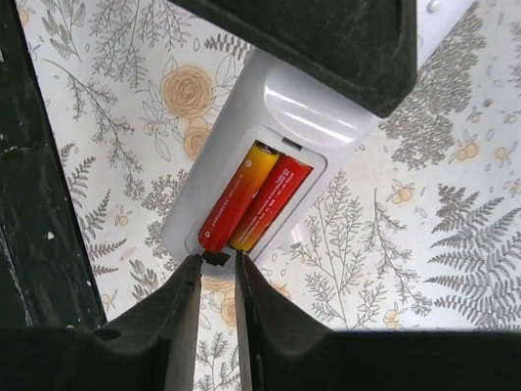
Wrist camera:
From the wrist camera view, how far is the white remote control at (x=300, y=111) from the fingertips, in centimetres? Approximately 6.6 centimetres
